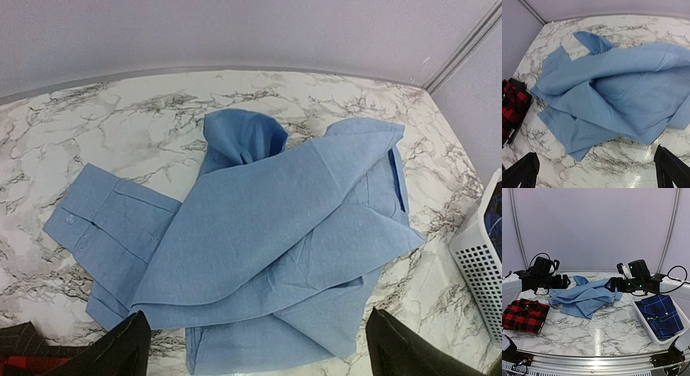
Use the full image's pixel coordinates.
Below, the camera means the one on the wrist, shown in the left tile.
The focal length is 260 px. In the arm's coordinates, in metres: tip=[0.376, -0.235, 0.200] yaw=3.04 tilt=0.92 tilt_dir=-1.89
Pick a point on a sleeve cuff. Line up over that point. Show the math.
Sleeve cuff: pixel (82, 226)
Where the gripper would land: (216, 321)
Offset right in the picture ≈ -0.159 m
Offset up in the picture ≈ 0.091 m
Picture right, in the arm's axes = (cos(yaw), sin(yaw)) = (cos(3.04), sin(3.04)) = (-0.995, 0.101)
Picture up, in the arm's axes = (-sin(yaw), cos(yaw)) = (-0.101, -0.995)
Move = offset right × picture right + offset up × picture up = -0.159 × (-0.995, 0.101) + 0.091 × (-0.101, -0.995) = (0.149, -0.107) m
Goal = tip + move = (0.376, -0.235) + (0.149, -0.107) = (0.525, -0.342) m
Distance to move = √(0.149² + (-0.107)²) = 0.183 m
Lined up to begin with (within 0.02 m)? 0.183 ≥ 0.02, so no
